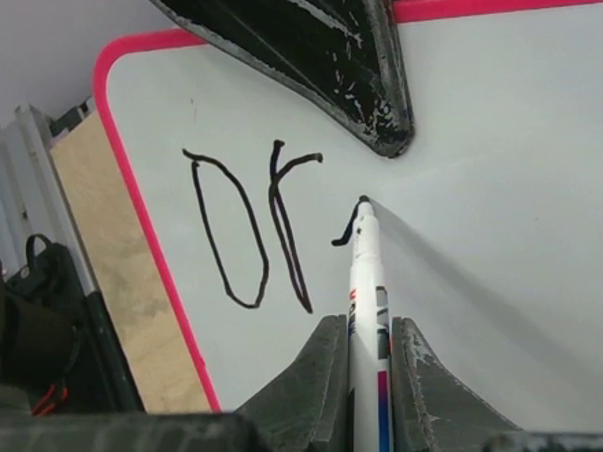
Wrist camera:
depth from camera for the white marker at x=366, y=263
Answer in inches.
5.9 inches.
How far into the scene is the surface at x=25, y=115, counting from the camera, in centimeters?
67.3 centimeters.
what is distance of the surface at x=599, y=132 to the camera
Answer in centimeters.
13.9 centimeters.
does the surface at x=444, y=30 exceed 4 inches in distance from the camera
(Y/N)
Y.
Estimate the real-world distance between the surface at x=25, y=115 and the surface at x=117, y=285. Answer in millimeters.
268 millimeters.
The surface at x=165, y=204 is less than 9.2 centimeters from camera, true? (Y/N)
N.
